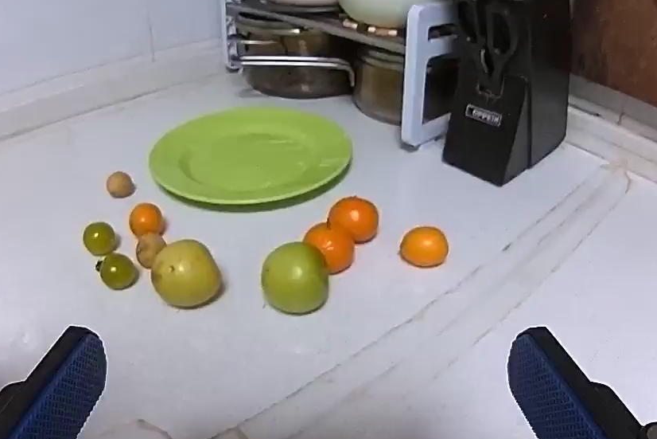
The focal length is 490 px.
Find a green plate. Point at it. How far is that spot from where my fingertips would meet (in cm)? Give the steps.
Where the fingertips would meet: pixel (312, 318), depth: about 12.9 cm
Green plate: pixel (254, 154), depth: about 55.3 cm
Ahead = object depth - fingertip depth = 55.3 - 12.9 = 42.4 cm
Right of the fingertips: about -6.2 cm
Down from the fingertips: about -6.8 cm
Straight-line distance = sqrt(ahead^2 + right^2 + down^2) = sqrt(42.4^2 + (-6.2)^2 + (-6.8)^2) = 43.4 cm
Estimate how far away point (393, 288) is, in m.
0.37
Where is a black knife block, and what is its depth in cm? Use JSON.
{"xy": [506, 119], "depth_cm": 46.6}
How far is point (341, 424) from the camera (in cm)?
26.5
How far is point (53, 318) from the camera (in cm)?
33.4
